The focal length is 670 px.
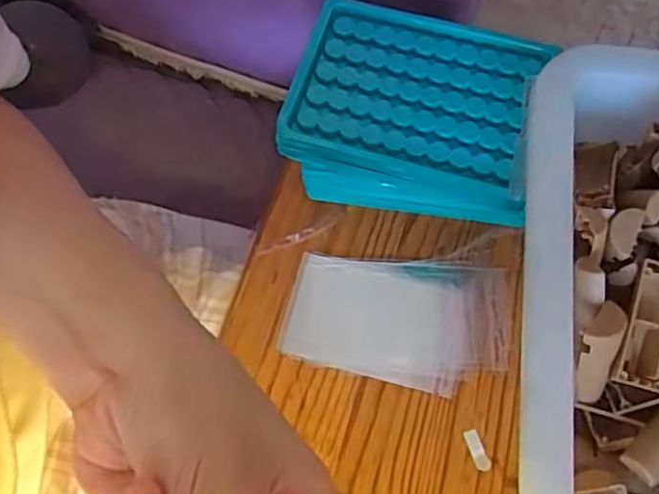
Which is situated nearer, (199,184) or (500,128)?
(500,128)

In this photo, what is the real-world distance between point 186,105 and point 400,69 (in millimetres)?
245

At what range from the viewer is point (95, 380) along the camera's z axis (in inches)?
8.50

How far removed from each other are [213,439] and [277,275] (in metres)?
0.201

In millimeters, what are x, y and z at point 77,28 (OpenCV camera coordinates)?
(-195, -169, 512)

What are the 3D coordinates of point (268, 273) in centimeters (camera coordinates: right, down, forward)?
(-3.6, 1.6, 39.1)

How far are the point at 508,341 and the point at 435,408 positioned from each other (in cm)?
5.6

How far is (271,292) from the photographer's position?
38.9 centimetres

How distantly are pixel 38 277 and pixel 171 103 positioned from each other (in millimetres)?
327

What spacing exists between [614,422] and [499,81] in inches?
6.89

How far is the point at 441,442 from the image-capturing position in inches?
14.09

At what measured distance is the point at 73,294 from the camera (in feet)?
0.766

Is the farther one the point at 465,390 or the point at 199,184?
the point at 199,184

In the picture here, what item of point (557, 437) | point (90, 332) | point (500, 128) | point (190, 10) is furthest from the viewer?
point (190, 10)

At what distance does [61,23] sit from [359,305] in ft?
1.081

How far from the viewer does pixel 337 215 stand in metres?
0.402

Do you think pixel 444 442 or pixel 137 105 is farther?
pixel 137 105

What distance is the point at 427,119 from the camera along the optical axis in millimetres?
339

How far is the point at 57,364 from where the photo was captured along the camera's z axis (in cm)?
22.9

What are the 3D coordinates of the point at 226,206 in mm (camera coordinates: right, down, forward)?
(-78, -31, 510)

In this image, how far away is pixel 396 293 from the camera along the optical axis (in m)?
0.386

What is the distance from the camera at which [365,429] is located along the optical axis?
1.186 feet

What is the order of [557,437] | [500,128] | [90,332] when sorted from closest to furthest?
1. [90,332]
2. [557,437]
3. [500,128]
